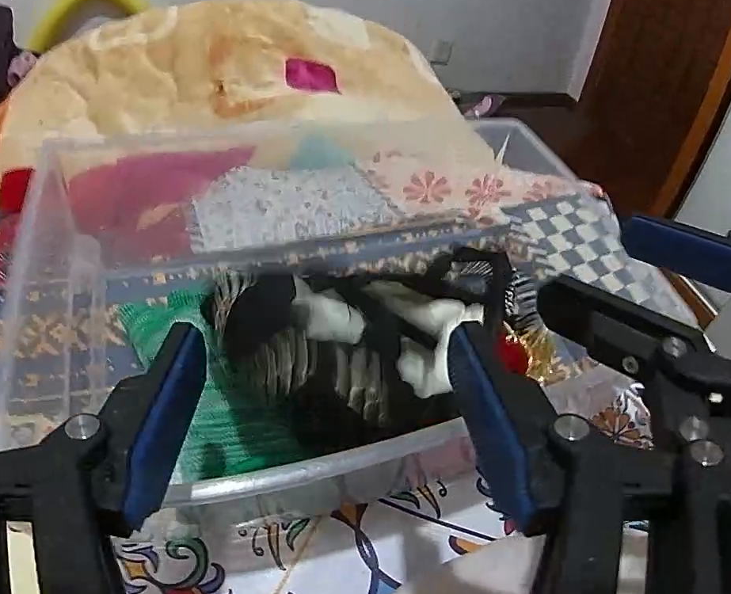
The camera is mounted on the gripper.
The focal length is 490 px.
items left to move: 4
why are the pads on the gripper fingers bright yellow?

They aren't yellow, they're dark blue

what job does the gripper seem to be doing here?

Sorting or picking cloth items from a bin

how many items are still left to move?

4 items

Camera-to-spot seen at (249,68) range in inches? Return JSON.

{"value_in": 25.2}

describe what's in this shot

Black gripper fingers with blue pads reach over a clear plastic bin holding green and black-and-white fabric items, with patterned cloth and a fuzzy blanket behind it in a room.

